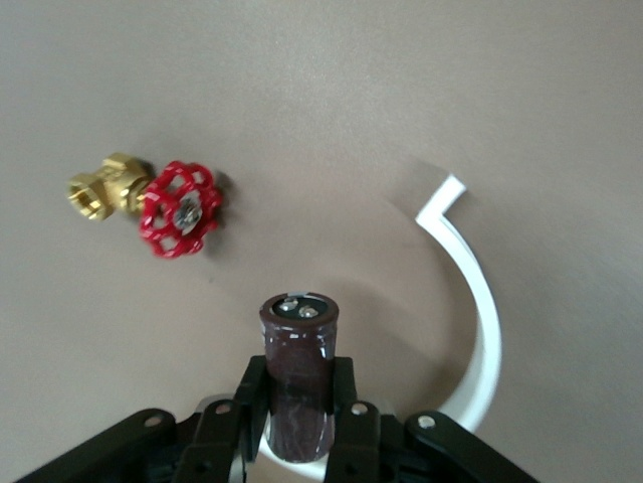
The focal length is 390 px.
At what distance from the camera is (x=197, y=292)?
23.6 centimetres

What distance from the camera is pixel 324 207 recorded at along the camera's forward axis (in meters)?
0.207

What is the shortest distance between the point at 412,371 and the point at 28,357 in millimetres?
271

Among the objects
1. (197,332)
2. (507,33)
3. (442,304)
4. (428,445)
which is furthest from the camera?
(197,332)

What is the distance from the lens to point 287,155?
207 millimetres

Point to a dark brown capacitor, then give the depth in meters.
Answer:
(300,367), 0.140 meters

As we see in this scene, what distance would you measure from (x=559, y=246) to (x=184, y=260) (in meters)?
0.202

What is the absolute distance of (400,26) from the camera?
18.2cm

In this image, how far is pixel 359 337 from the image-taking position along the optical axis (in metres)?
0.216

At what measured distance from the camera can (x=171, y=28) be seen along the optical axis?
8.23 inches

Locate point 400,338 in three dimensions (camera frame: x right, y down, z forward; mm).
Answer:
(41, 50, 211)

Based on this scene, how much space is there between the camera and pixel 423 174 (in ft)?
0.631

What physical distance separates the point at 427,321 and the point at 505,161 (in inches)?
3.48

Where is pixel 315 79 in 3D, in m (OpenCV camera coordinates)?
(-0.004, -0.084, 0.196)

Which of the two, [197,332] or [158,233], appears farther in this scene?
[197,332]

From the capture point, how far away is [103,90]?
22.6 centimetres

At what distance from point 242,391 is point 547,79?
182mm

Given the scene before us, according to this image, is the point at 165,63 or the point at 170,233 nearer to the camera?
the point at 170,233
